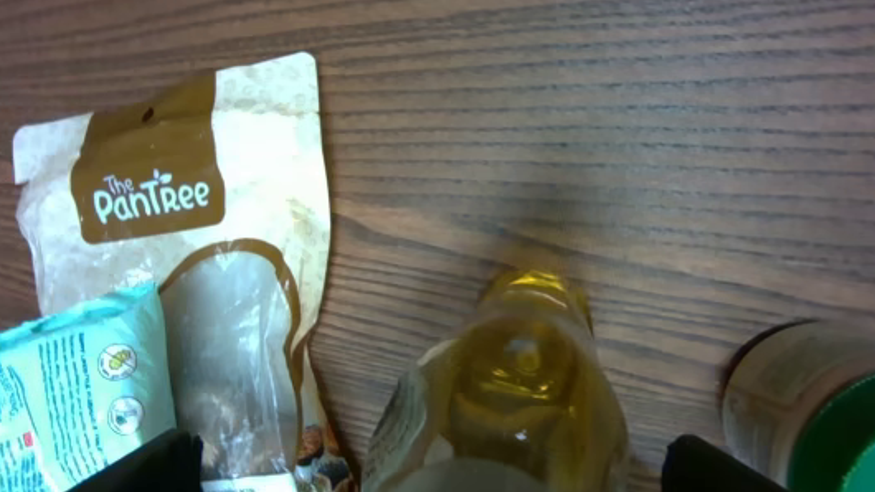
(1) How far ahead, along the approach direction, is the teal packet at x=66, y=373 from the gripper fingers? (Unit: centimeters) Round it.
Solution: 8 centimetres
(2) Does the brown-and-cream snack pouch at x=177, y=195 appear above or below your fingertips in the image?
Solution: Above
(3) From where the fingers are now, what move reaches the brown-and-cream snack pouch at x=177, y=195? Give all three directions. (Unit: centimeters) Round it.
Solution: 11 centimetres left, 1 centimetre up, 14 centimetres forward
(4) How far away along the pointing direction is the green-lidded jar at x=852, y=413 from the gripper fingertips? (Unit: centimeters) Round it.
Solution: 3 centimetres
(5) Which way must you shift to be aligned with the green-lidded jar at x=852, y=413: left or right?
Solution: Right
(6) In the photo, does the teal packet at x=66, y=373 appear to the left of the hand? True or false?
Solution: True
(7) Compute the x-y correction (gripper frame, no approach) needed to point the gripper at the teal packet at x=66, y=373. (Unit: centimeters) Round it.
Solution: 13 centimetres left and 4 centimetres down
